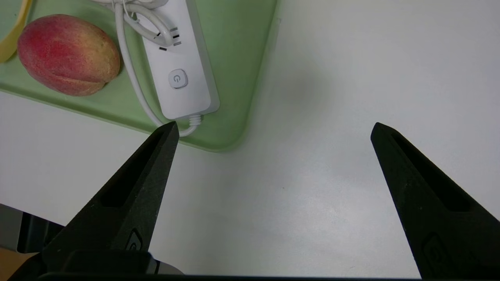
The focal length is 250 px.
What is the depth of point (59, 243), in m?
0.061
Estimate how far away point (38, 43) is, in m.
0.199
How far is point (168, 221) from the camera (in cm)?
27.9
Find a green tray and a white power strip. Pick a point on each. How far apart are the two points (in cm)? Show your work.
Green tray: pixel (235, 20), depth ≈ 24.4 cm
White power strip: pixel (179, 63), depth ≈ 22.6 cm
Difference across the image ≈ 6.8 cm
Depth difference = 24.4 - 22.6 = 1.8 cm
Straight-line distance = √(difference across the image² + depth difference²) = √(6.8² + 1.8²) = 7.0 cm
